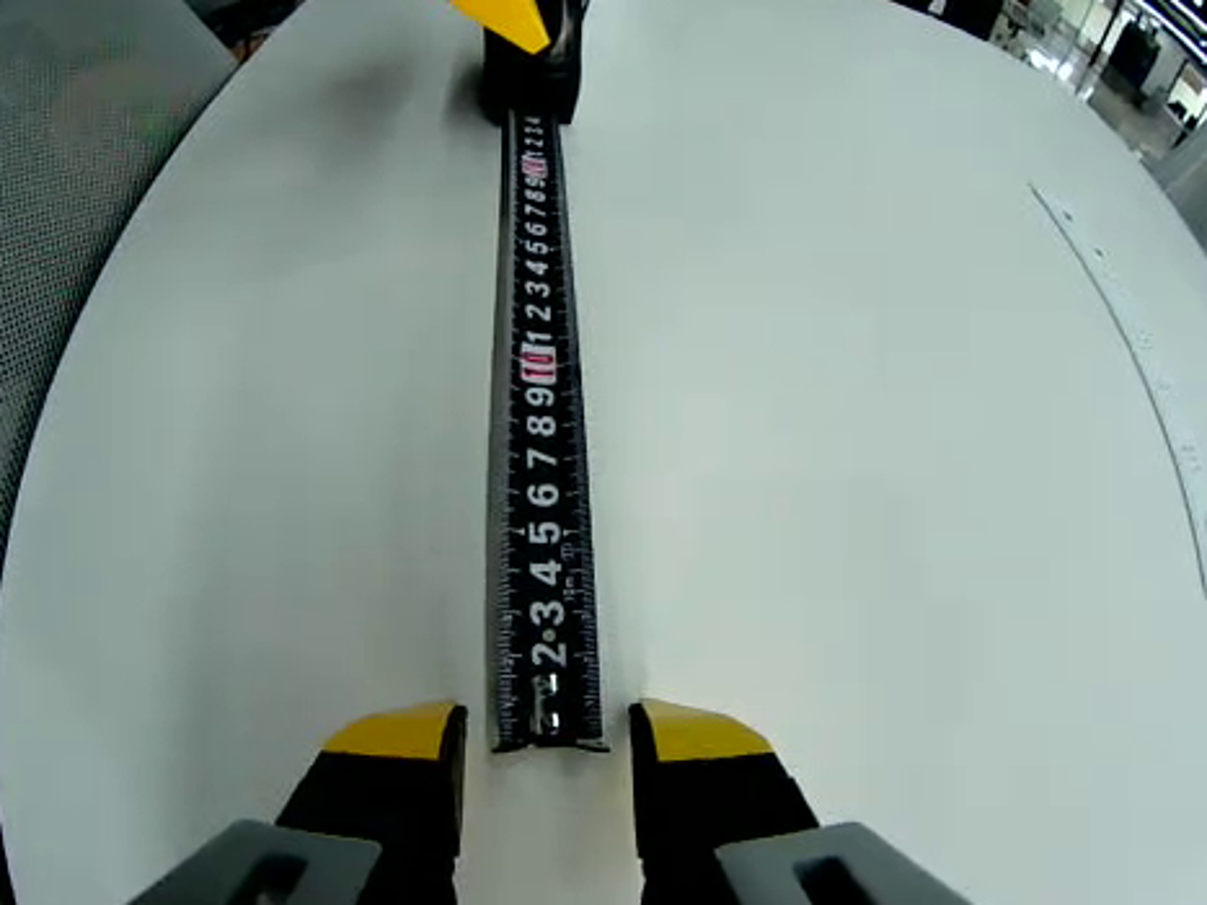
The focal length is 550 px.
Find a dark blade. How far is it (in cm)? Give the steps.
Pixel: (549, 412)
Endpoints: (492, 434), (583, 429)
Size in the image = sqrt((583 - 492)^2 + (434 - 429)^2) = 91 px
Physical size: about 2.4 cm
Distance from the camera = focal length * physical size / size in the image = 550 * 2.4 / 91 = 14.5 cm
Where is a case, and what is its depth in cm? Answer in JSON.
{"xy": [554, 47], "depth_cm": 19.7}
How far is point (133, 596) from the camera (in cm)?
13.9
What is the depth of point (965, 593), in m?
0.131
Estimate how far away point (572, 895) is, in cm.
10.5
